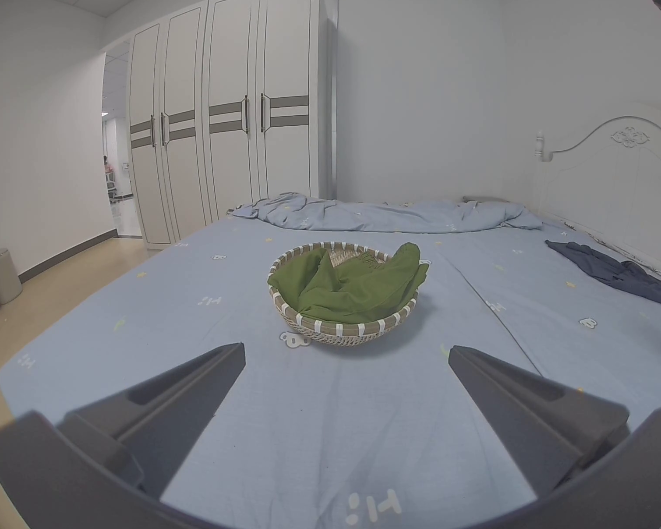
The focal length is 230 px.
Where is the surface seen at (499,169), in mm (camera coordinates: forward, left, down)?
(1633, -1552, -837)

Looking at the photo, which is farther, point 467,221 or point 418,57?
point 418,57

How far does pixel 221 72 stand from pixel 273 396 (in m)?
1.727

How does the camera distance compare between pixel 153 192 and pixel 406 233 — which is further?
pixel 153 192

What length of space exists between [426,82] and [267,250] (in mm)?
1850

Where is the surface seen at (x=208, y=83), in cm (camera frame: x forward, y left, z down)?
(111.2, 83.7, -115.9)

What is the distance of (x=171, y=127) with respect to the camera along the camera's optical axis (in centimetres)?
126.1

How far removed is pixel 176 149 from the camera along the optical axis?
4.390 feet

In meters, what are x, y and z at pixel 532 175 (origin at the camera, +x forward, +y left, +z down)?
(1.211, -1.500, -0.616)

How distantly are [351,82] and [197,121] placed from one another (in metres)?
1.217

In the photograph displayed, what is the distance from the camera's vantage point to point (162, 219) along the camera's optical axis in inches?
63.65

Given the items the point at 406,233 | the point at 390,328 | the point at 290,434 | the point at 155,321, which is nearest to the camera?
the point at 290,434

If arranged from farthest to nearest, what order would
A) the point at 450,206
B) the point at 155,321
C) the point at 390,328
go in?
the point at 450,206, the point at 155,321, the point at 390,328

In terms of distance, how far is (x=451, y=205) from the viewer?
1.044 meters

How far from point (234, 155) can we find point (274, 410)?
1.508 meters

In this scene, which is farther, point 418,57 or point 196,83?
point 418,57

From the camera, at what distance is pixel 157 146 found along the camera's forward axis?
1331 mm

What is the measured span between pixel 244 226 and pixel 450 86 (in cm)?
193.2

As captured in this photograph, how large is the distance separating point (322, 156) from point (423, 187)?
3.071 ft

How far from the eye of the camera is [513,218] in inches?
36.87

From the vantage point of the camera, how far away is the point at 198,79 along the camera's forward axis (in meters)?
1.096

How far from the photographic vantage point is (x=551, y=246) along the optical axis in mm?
666

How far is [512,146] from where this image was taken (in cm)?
140.9
